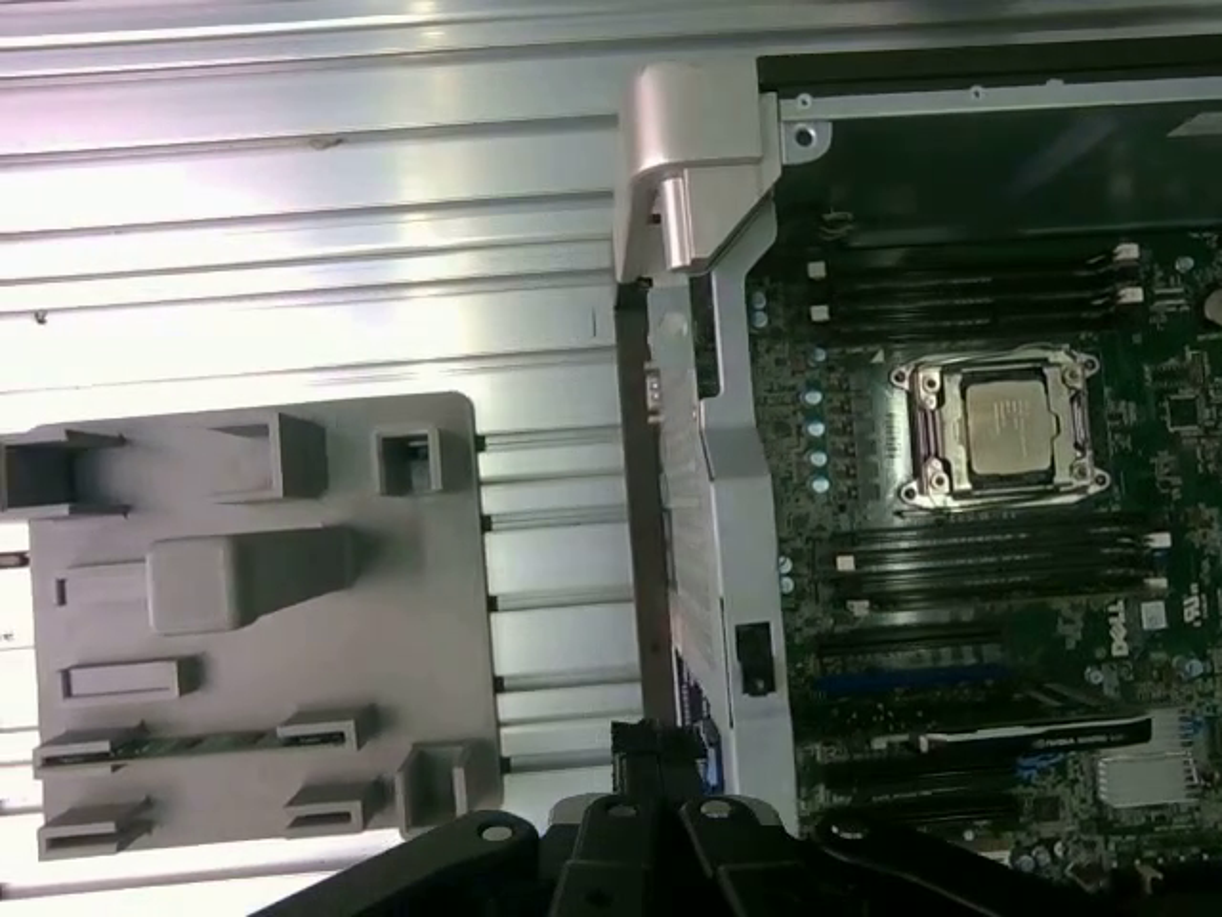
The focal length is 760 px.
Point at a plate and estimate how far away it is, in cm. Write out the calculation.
Pixel: (251, 652)
Opposite edges: (233, 411), (267, 837)
Span in the image = √((267 − 233)² + (837 − 411)²) = 427 px
Actual span ≈ 20.4 cm
Distance = focal length × actual span ÷ span in the image = 760 × 20.4 ÷ 427 = 36.3 cm
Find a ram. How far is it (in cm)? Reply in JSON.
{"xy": [182, 742], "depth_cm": 35.4}
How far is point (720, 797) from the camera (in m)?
0.123
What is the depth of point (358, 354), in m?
0.376
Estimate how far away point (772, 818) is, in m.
0.115
